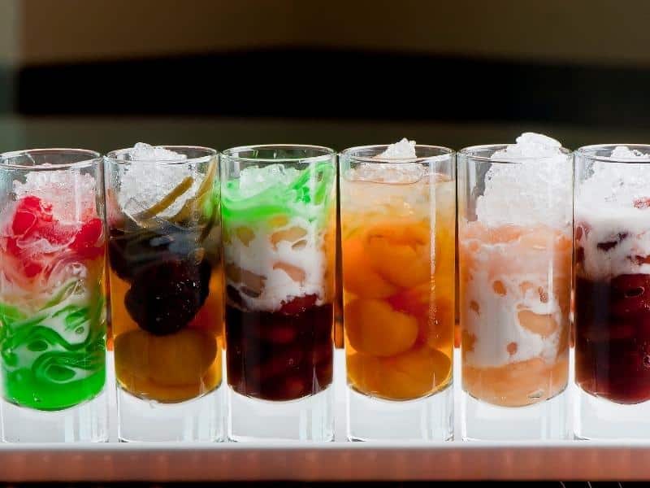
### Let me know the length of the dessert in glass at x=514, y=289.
approximately 10.7 cm

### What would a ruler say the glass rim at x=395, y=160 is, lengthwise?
approximately 4.2 cm

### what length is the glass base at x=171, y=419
approximately 3.8 cm

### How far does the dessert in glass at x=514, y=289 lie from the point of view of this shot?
approximately 50.8 cm

